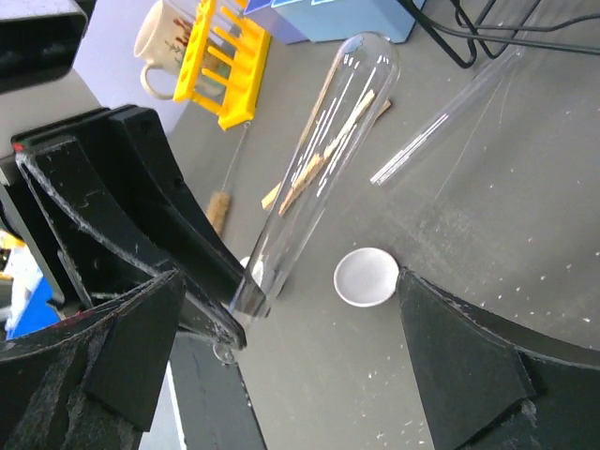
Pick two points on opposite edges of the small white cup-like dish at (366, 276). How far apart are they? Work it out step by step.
Real size ≈ 5.1 cm
Opposite edges: (366, 247), (366, 307)
Size in pixels = 307 − 247 = 60 px
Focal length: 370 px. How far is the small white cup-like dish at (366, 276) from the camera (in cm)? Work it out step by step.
Depth = focal length × real size / size in pixels = 370 × 5.1 / 60 = 31.4 cm
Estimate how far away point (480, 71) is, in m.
0.290
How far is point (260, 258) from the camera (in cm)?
15.0
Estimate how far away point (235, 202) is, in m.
0.499
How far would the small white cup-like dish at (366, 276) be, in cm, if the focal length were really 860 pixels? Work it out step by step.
Depth = focal length × real size / size in pixels = 860 × 5.1 / 60 = 73.1 cm
